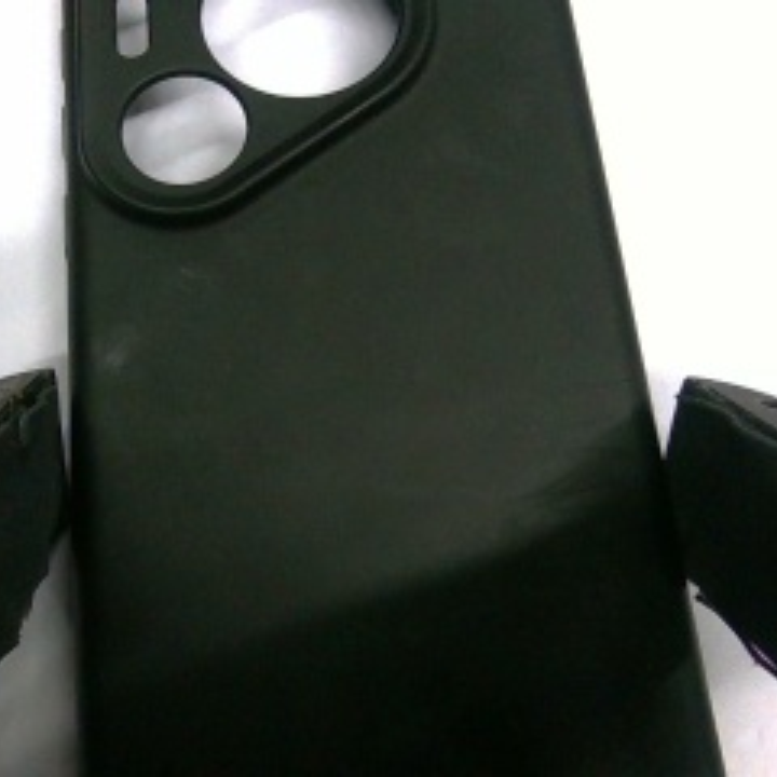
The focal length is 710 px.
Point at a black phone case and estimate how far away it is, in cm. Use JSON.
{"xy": [380, 577], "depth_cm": 8.4}
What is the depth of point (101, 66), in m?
0.103
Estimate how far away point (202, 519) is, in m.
0.085
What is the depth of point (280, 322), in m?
0.089
